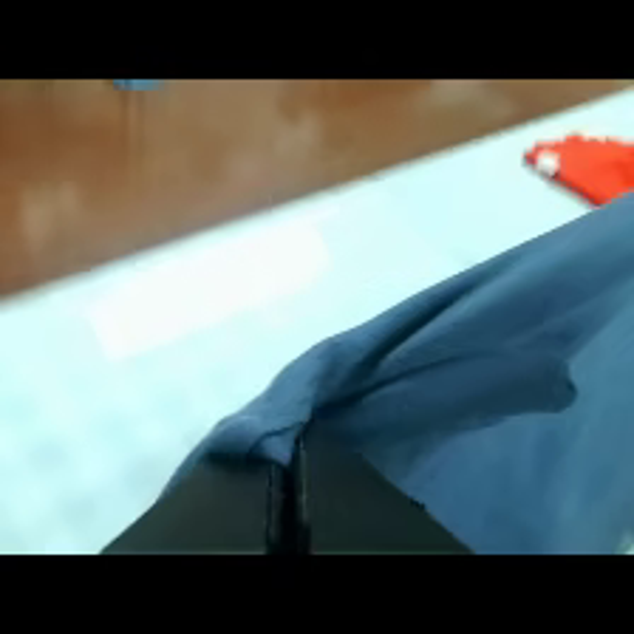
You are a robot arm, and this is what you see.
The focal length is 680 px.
Q: Between the surface at column 52, row 369 and the surface at column 123, row 335, how far is it? Round it. Reply in plain English.
A: About 0.10 m apart.
Q: How far away from the viewer does the surface at column 590, row 159 sit? Round it. Reply in plain English.
A: I'd say 1.30 m.
Q: What's the depth to the surface at column 208, row 428? Round it. Reply in plain English.
A: About 0.80 m from the camera.
Q: is the surface at column 123, row 335 closer than 2 m to the camera
Reply YES or NO.
A: YES
Q: Now find how far the surface at column 208, row 428 is from the surface at column 394, row 295. Round it. Reply in plain English.
A: That's roughly 0.37 m.
